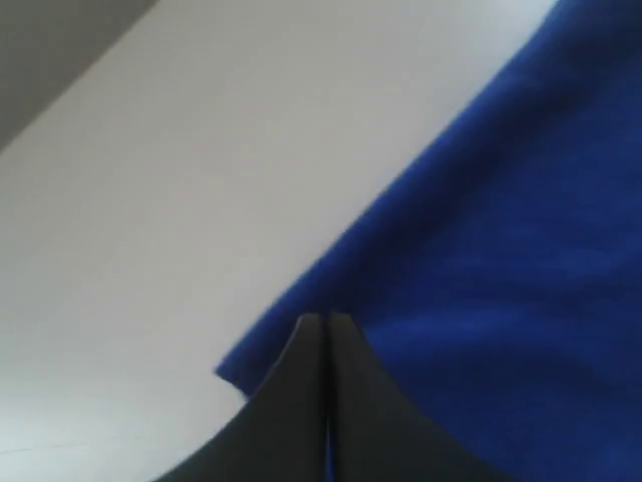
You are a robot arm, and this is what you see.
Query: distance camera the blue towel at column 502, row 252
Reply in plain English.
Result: The camera is separated from the blue towel at column 502, row 252 by 205 millimeters.
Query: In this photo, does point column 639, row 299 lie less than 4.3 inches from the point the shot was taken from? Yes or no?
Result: No
